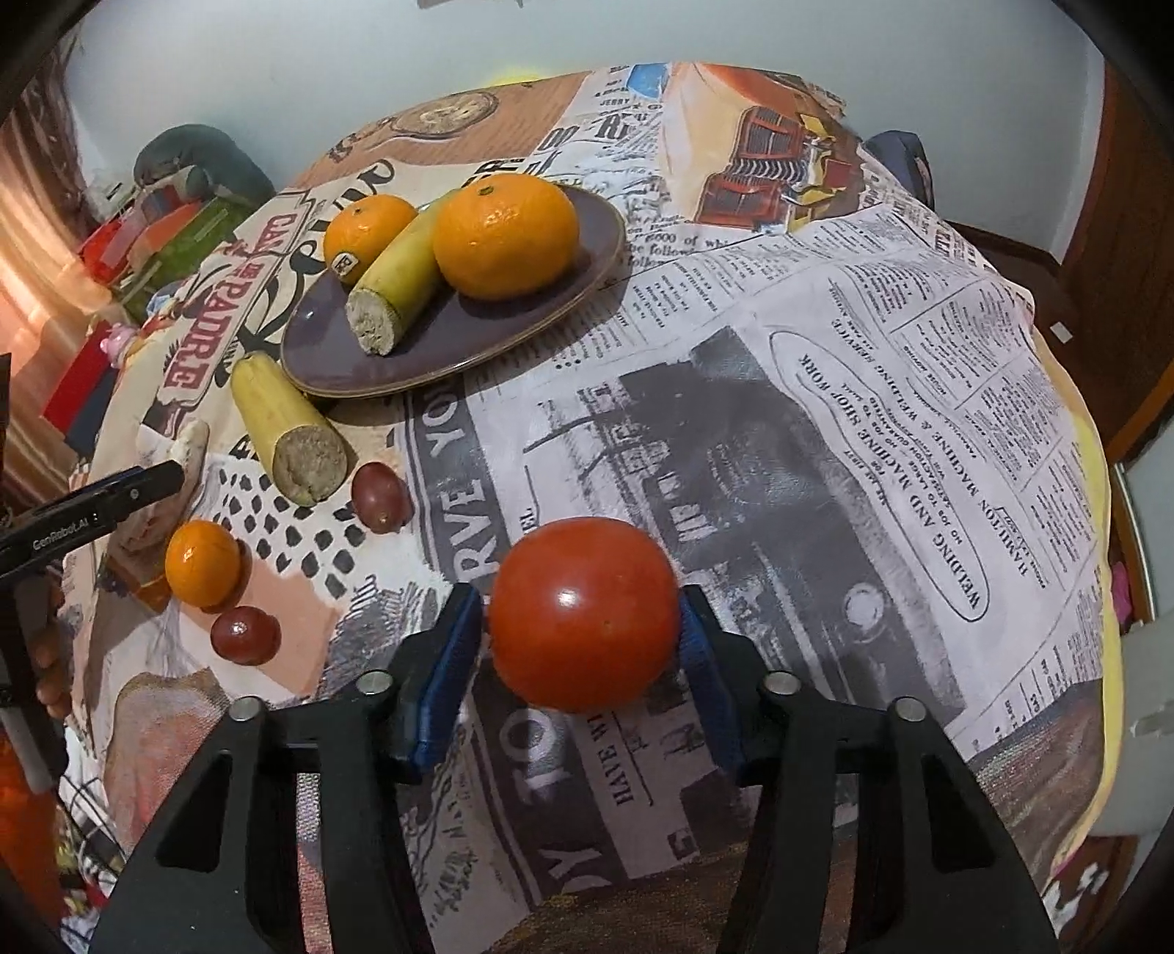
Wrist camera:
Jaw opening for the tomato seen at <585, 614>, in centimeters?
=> Around 4.4 centimeters.
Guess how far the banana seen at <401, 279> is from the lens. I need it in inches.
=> Around 7.2 inches.
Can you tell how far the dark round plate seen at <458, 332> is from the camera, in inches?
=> Around 7.7 inches.
